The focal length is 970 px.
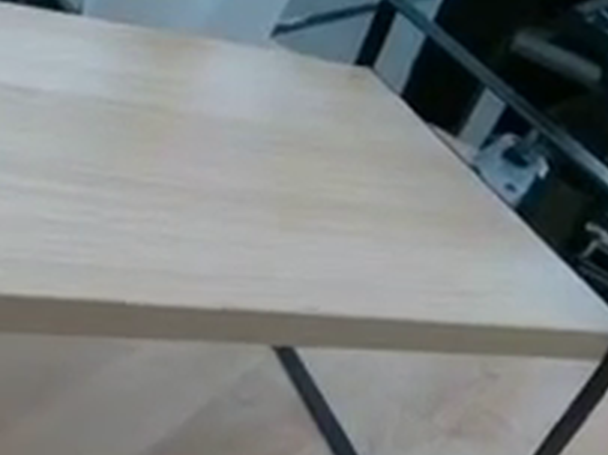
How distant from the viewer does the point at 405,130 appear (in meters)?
0.428

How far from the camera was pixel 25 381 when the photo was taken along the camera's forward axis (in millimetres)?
424

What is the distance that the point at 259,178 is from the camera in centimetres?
33.6

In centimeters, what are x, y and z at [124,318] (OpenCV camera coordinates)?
(-4.7, 2.3, 24.6)

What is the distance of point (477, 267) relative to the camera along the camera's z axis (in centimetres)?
33.8

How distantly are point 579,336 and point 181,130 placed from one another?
149 millimetres

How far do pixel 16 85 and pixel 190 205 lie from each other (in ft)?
0.258

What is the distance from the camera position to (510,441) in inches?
21.16

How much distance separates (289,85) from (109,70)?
84 mm

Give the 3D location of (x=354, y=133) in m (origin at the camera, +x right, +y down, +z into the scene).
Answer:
(0.018, -0.036, 0.403)

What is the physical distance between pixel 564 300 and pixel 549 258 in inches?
1.17

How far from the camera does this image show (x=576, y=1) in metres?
1.114

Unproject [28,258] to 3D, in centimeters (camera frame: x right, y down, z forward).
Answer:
(-7.1, 0.8, 24.3)

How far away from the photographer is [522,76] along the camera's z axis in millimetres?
1116

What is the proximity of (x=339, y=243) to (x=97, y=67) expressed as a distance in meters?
0.121

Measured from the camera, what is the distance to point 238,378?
490mm

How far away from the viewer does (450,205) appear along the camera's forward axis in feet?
1.230
